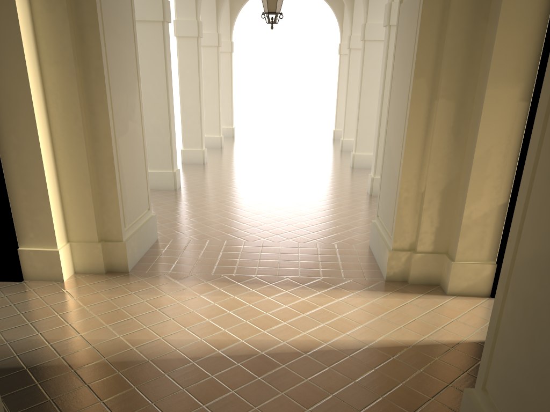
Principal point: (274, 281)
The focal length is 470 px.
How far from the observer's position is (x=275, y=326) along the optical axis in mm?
5113

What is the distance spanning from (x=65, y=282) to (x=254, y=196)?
18.3ft

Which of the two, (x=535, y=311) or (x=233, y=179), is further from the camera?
(x=233, y=179)

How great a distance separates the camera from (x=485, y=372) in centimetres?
320

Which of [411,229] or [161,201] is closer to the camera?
[411,229]

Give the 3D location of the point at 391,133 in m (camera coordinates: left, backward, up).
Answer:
(-1.61, -6.49, 2.04)

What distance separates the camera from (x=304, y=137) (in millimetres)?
22288

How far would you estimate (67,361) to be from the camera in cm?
441

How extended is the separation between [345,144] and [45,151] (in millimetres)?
14112

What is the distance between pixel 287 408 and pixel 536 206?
2336mm

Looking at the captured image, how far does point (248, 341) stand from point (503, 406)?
2533mm

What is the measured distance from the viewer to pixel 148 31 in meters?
9.99

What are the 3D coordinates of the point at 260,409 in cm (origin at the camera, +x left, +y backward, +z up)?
(12, -382, -104)

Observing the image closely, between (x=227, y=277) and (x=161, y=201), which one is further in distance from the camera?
(x=161, y=201)

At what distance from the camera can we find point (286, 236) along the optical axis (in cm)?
809

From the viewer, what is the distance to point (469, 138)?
551 centimetres

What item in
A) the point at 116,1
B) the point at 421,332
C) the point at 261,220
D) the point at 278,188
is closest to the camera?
the point at 421,332

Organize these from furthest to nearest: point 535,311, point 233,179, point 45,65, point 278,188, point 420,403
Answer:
point 233,179 > point 278,188 > point 45,65 > point 420,403 > point 535,311

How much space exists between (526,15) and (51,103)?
531 centimetres

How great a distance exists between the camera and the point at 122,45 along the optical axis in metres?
6.06

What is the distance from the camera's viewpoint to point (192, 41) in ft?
44.2

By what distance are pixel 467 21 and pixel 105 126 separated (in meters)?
4.30

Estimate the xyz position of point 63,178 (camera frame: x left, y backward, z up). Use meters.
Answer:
(2.66, -5.93, 1.29)
